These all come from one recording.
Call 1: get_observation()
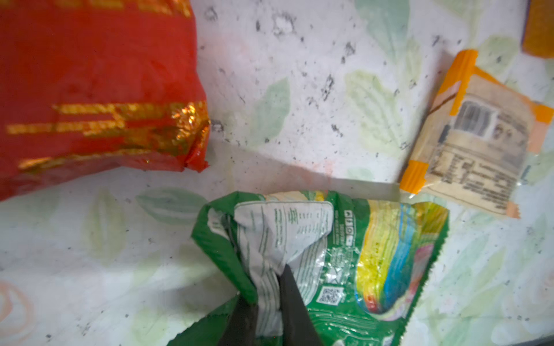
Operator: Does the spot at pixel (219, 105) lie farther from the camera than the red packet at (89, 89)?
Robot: Yep
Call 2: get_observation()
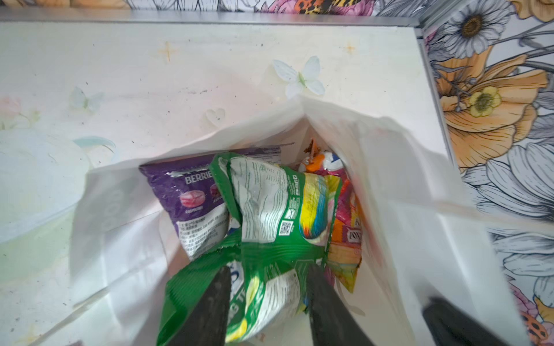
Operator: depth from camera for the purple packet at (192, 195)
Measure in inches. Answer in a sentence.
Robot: I'd estimate 5.2 inches.
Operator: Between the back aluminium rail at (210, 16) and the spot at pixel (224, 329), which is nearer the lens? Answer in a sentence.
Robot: The spot at pixel (224, 329) is closest.
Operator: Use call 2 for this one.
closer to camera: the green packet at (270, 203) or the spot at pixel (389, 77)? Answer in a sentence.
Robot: The green packet at (270, 203) is closer.
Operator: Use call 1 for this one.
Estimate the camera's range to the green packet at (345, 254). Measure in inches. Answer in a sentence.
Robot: The green packet at (345, 254) sits about 3.9 inches away.
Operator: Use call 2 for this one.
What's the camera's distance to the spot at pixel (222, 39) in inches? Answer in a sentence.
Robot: It's about 14.6 inches away.
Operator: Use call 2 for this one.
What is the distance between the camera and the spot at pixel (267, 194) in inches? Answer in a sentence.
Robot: It's roughly 5.5 inches from the lens.
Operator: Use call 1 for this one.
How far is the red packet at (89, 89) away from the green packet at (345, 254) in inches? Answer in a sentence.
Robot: The distance is about 4.8 inches.
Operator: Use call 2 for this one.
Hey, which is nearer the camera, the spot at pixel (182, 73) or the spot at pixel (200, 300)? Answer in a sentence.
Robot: The spot at pixel (200, 300) is closest.
